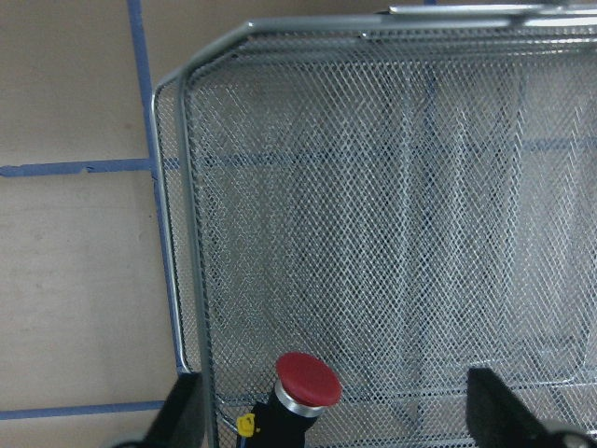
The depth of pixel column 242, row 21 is 0.341 metres.
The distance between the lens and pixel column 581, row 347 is 0.386 metres.
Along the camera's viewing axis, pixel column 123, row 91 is 0.350 metres out.
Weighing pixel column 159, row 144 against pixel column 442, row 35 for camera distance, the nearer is pixel column 442, row 35.
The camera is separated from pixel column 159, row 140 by 0.361 metres.
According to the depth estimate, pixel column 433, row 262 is 0.360 metres from the camera.
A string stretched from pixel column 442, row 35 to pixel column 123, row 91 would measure 0.254 metres.
